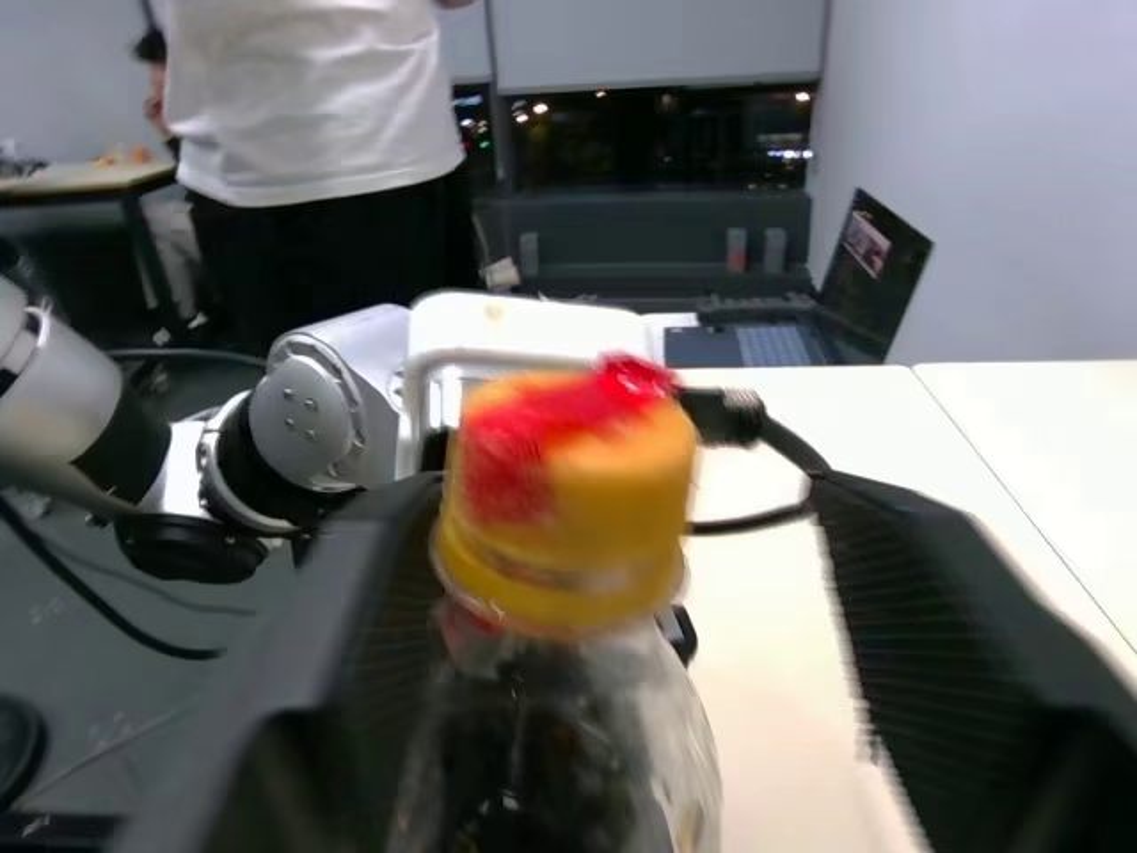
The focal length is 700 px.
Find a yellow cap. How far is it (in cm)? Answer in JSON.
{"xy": [558, 534], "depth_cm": 7.2}
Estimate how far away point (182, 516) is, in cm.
29.7
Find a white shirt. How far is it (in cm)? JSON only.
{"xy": [297, 98], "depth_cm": 85.5}
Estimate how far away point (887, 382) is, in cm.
66.6
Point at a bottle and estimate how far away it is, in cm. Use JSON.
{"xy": [597, 445], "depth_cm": 7.2}
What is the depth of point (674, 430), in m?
0.078
